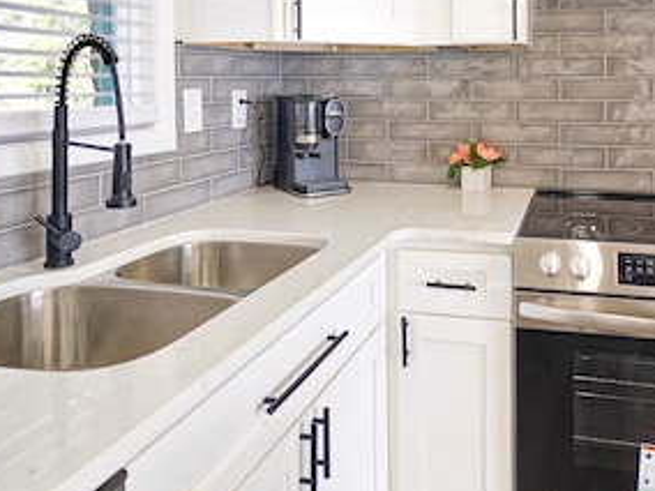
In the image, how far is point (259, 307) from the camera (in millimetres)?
1227

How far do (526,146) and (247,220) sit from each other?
3.42ft

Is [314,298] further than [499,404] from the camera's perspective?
No

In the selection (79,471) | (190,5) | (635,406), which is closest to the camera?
(79,471)

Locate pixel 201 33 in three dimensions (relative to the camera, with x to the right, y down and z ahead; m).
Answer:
(-0.36, -0.62, 2.00)

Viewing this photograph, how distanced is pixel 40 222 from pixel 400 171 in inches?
54.2

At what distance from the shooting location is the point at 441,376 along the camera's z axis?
1869 millimetres

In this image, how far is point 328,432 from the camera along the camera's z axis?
146 centimetres

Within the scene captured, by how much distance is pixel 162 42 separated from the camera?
1972mm

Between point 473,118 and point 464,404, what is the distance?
42.1 inches

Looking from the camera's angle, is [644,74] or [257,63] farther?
[257,63]

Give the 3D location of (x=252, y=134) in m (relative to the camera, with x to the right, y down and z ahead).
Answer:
(-0.26, -0.41, 2.52)

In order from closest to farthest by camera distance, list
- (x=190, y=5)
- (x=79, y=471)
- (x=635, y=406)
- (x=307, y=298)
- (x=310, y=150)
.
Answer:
(x=79, y=471), (x=307, y=298), (x=635, y=406), (x=190, y=5), (x=310, y=150)

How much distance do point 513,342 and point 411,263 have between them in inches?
13.6

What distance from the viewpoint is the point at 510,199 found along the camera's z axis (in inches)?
86.3

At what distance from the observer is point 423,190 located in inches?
96.3

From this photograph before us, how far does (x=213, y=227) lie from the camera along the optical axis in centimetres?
193

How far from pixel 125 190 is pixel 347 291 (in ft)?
1.66

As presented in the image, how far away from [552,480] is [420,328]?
1.70 feet

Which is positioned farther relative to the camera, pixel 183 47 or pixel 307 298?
pixel 183 47

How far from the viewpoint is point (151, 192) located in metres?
2.01

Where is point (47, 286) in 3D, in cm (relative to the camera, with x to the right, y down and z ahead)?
(-54, 7, 148)

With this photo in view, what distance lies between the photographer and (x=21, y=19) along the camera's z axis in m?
1.56
